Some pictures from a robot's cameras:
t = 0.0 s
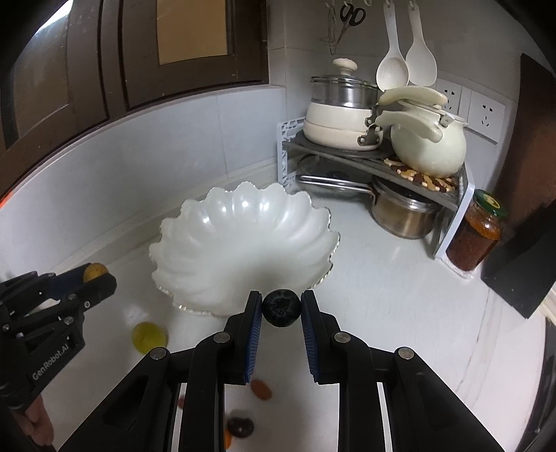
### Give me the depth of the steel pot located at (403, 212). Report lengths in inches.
13.5 inches

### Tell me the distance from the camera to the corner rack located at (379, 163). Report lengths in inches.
13.5 inches

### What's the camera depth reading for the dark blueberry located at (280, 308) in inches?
4.3 inches

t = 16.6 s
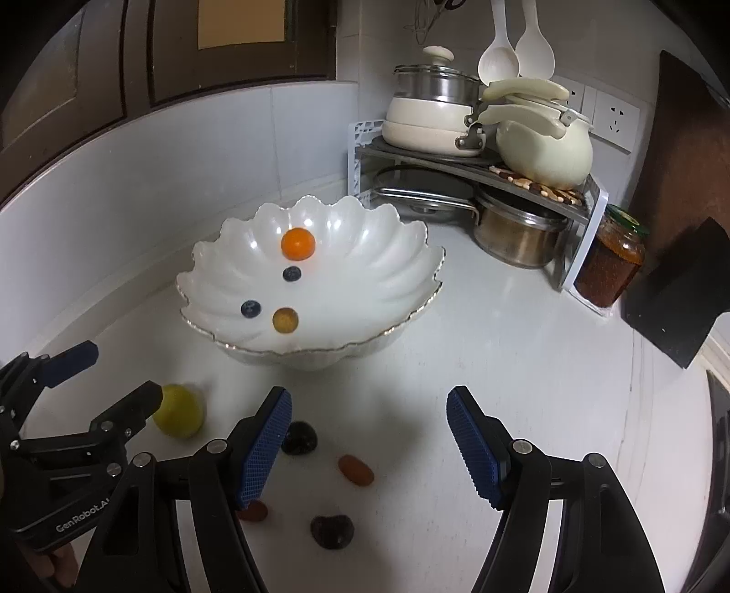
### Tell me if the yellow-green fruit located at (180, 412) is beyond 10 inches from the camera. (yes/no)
no

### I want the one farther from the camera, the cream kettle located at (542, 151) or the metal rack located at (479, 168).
the metal rack

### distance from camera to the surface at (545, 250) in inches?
14.1 inches

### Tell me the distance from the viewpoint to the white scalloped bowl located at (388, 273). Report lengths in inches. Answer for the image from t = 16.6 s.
13.2 inches

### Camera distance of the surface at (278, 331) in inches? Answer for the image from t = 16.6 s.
10.6 inches

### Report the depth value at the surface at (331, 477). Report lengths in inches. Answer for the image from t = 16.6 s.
7.2 inches

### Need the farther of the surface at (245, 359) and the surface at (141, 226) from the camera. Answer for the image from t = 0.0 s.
the surface at (141, 226)

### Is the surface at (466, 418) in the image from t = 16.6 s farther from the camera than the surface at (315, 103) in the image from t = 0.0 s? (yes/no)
no

